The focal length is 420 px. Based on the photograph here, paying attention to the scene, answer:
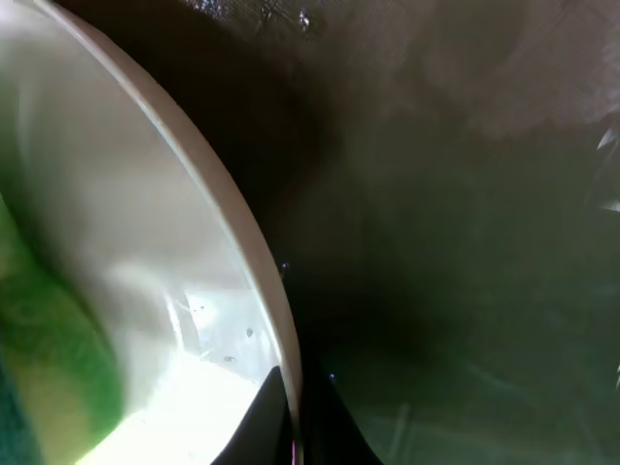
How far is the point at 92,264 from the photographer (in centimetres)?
11.4

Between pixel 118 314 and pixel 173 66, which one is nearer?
pixel 173 66

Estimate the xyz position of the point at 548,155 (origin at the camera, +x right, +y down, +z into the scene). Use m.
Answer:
(0.037, -0.012, 0.065)

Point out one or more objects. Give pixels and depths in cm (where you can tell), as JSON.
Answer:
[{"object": "wet tray", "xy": [509, 258], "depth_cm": 7.3}, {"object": "sponge", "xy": [31, 349]}]

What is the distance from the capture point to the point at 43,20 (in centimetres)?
9.1

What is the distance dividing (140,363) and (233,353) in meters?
0.036

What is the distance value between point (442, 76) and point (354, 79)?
0.014 m

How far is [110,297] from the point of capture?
116 mm

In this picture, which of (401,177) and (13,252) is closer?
(401,177)

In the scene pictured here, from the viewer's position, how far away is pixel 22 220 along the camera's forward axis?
4.67 inches

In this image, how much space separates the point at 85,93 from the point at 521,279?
99mm

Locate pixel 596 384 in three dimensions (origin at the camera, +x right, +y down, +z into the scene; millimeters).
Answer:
(50, 27, 74)

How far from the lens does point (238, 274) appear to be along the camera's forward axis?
95 mm

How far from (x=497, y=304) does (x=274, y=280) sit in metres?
0.042

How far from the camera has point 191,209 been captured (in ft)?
0.308

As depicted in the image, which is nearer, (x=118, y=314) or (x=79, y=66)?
(x=79, y=66)

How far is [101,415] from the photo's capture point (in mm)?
125

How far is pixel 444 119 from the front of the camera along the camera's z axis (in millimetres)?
69
